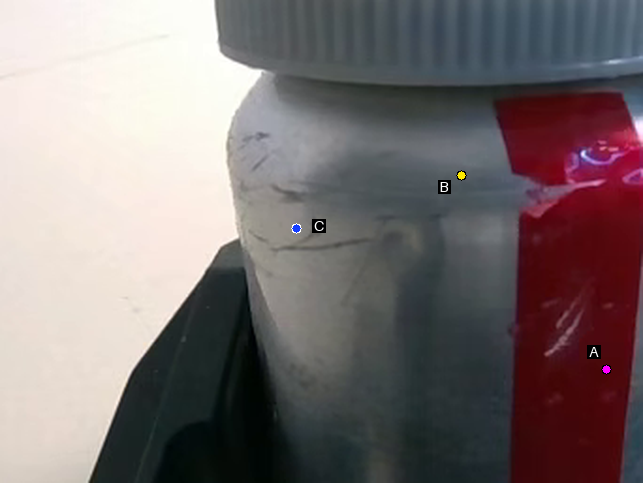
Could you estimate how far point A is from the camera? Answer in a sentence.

The camera's distance to point A comes out to 8.2 centimeters.

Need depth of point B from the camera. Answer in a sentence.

From the viewpoint of this photo, point B is 7.5 centimeters away.

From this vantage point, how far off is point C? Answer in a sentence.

The camera is separated from point C by 8.5 centimeters.

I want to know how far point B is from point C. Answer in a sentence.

Going straight from point B to point C covers 2.1 centimeters.

